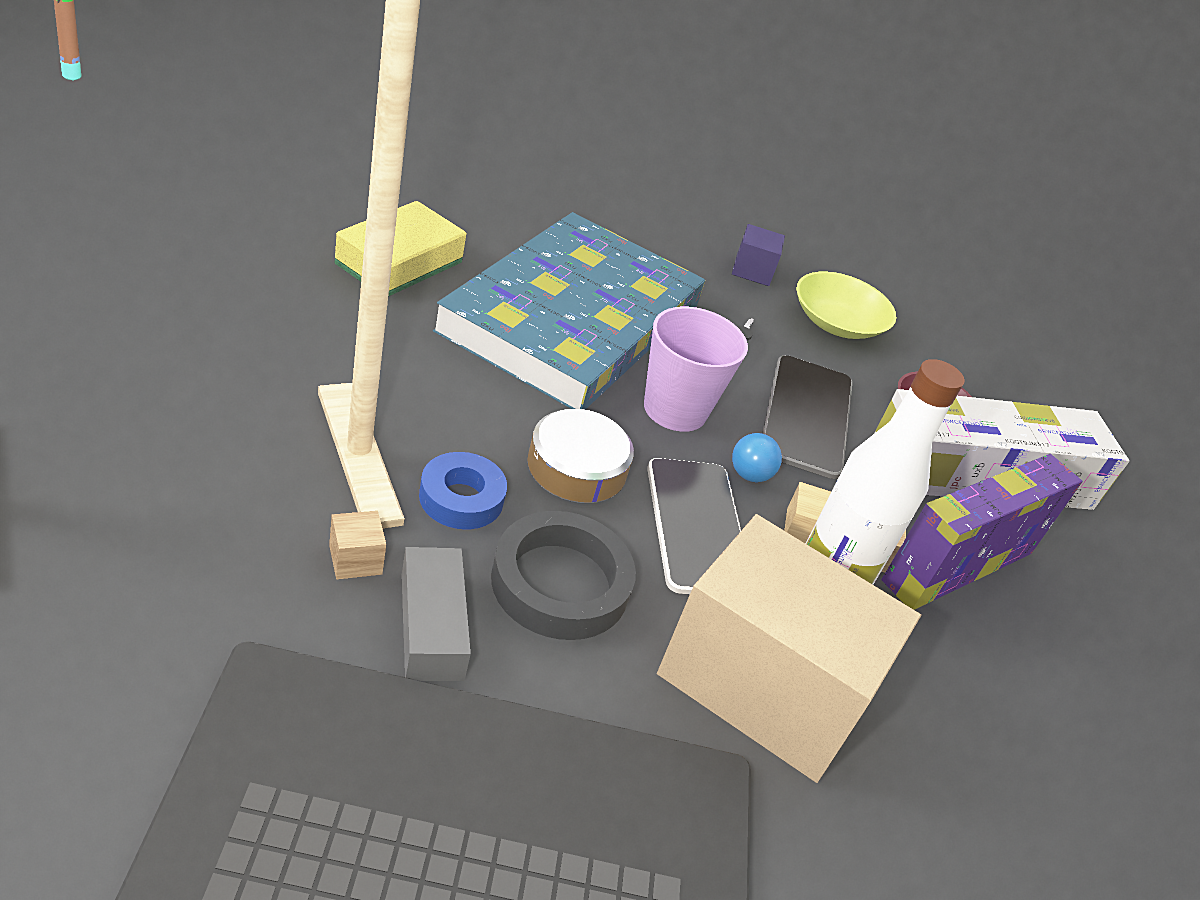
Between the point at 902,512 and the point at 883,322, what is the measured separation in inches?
17.69

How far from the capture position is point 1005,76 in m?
1.895

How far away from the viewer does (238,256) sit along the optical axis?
104.2 cm

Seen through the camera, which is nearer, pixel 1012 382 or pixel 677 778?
pixel 677 778

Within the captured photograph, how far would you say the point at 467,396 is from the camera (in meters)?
0.965

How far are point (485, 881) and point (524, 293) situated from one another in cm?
57.0

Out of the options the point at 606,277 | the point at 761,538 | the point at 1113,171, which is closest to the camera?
the point at 761,538

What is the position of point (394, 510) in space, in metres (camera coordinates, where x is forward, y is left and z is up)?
(0.831, 0.156, -0.046)

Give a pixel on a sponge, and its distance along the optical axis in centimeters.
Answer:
(413, 249), 104.9 centimeters

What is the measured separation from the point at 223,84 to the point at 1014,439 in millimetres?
959

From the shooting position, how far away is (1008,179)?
5.159ft

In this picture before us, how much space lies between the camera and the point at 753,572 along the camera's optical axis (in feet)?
2.433

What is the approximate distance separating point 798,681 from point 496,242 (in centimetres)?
62.7

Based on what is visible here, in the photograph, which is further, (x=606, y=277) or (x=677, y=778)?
(x=606, y=277)

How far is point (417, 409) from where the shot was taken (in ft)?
3.079

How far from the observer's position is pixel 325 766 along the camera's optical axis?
66.6cm

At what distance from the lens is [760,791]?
2.407 feet

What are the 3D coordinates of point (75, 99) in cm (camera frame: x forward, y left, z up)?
(118.5, 56.7, 37.9)

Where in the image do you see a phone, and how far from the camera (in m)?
[809, 415], 1.040 m
